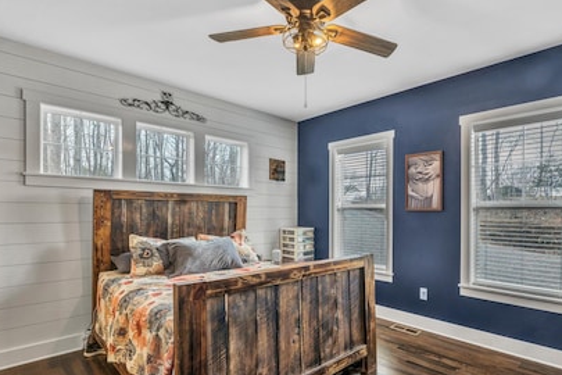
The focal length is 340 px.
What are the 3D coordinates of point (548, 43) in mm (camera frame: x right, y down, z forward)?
(2132, -1133, 2496)

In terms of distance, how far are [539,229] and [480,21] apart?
170 centimetres

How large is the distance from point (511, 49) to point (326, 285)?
243cm

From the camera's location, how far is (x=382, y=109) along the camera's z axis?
12.8ft

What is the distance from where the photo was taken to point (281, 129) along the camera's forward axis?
4.93 metres

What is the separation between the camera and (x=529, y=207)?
101 inches

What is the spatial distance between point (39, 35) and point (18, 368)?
8.54ft

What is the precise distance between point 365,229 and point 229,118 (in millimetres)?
2146

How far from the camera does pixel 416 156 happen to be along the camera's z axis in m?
3.41

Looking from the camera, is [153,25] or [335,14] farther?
[153,25]

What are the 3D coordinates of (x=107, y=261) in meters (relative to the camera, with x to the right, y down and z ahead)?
(-1.53, 0.71, 3.32)

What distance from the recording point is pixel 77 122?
3.50 m

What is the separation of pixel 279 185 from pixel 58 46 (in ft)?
8.58

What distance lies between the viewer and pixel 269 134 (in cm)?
479

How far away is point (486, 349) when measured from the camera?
8.53ft

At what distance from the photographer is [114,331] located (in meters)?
2.42

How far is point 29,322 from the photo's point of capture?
306cm

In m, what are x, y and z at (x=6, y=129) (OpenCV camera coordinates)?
(-2.10, -0.41, 3.15)

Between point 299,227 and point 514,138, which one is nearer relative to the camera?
point 514,138

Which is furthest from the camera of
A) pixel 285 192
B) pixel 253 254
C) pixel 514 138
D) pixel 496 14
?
pixel 285 192

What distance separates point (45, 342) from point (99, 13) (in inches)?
104

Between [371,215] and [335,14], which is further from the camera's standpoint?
[371,215]

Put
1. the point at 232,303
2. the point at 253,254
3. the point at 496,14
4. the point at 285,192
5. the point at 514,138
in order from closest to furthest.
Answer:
the point at 232,303 → the point at 496,14 → the point at 514,138 → the point at 253,254 → the point at 285,192
